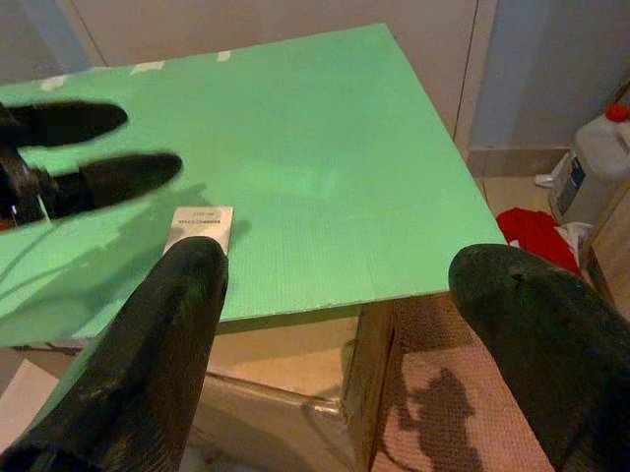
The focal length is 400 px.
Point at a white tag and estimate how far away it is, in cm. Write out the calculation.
Location: (211, 221)
Opposite edges: (171, 229), (230, 230)
Apparent span = √((230 - 171)² + (230 - 229)²) = 59 px
Actual span ≈ 5.2 cm
Depth = focal length · actual span / apparent span = 400 · 5.2 / 59 = 35.3 cm
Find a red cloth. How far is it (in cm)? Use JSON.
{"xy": [530, 226], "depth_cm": 88.6}
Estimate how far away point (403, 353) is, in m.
0.788
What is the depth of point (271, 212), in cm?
33.6
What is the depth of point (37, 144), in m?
0.237
